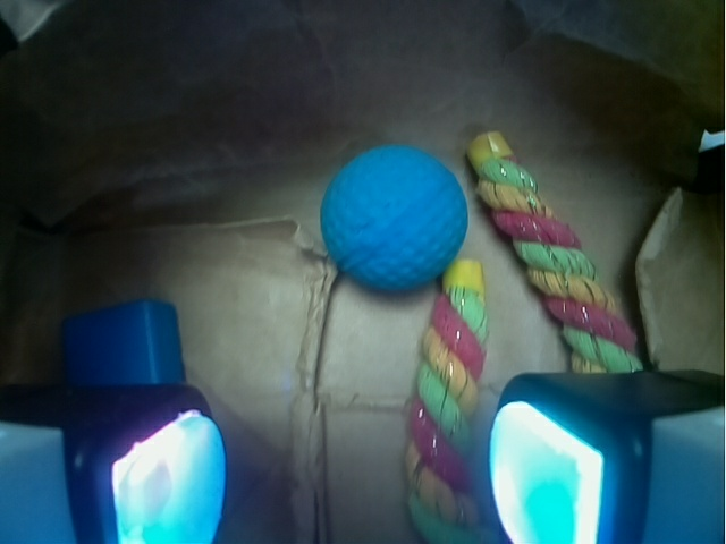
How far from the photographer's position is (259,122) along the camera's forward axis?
0.384 feet

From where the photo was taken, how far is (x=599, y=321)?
0.104 meters

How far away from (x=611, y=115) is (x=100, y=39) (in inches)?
6.14

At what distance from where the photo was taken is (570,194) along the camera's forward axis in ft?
0.428

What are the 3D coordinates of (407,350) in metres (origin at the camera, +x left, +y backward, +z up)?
(-0.019, -0.116, -0.023)

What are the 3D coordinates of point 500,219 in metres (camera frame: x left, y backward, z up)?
(-0.050, -0.118, 0.019)

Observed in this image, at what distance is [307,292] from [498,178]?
7.0cm

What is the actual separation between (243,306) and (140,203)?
0.168 ft

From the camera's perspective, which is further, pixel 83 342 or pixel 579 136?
pixel 579 136

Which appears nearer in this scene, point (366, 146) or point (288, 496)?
point (288, 496)

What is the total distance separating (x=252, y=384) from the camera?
113mm

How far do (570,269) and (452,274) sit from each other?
0.111ft

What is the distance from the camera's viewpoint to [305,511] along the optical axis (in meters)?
0.103

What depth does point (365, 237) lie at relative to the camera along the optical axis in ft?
0.303

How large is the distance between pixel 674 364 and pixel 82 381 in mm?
183

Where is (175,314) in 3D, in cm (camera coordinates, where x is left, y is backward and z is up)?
(5.3, -11.6, -1.2)

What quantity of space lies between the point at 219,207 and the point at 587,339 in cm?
12.3

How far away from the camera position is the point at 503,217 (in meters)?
0.117

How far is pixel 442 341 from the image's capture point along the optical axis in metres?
0.105

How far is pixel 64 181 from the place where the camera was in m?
0.102
